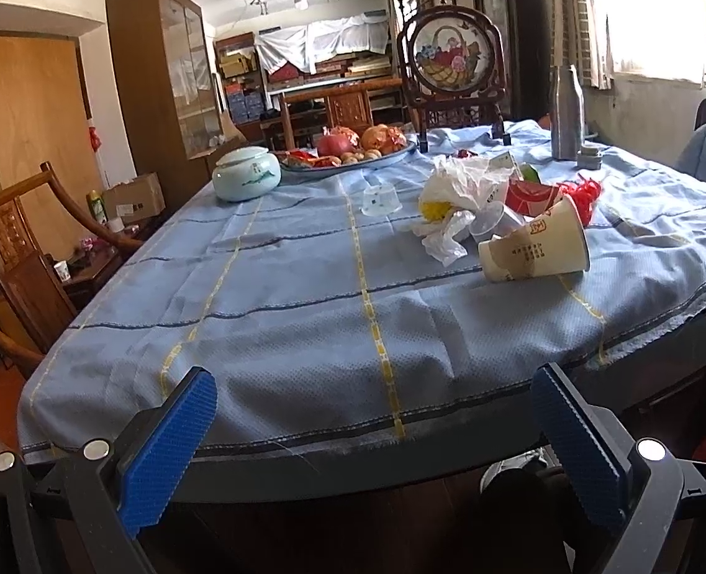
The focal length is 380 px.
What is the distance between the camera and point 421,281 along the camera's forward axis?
33.8cm

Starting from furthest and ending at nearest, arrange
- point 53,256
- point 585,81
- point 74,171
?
point 74,171 → point 53,256 → point 585,81

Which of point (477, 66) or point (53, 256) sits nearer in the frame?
point (477, 66)

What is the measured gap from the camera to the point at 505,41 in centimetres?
171.6

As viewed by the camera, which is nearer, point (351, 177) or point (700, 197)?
point (700, 197)

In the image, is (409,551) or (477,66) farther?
(477,66)

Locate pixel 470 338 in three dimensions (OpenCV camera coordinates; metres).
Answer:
(0.077, 0.034, 0.242)

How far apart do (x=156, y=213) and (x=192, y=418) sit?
2.54 m

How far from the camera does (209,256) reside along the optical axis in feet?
1.56

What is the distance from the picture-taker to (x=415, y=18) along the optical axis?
2.413 feet

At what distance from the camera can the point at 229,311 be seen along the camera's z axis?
13.63 inches

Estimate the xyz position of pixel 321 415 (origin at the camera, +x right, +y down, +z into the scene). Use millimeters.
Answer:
(-20, 79, 227)

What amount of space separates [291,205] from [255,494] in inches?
18.72

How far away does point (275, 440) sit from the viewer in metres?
0.22

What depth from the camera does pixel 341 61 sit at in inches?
181.98

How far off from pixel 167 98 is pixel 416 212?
7.940ft

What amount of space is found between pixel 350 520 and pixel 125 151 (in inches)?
103.45

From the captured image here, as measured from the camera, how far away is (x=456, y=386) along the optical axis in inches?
8.77

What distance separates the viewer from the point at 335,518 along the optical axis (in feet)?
2.64

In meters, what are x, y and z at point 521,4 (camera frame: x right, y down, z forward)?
(0.868, -1.472, 1.453)

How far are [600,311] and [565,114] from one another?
549 mm

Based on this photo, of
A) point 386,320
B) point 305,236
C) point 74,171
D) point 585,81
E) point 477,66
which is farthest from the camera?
point 74,171

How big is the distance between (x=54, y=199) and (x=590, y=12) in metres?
2.93
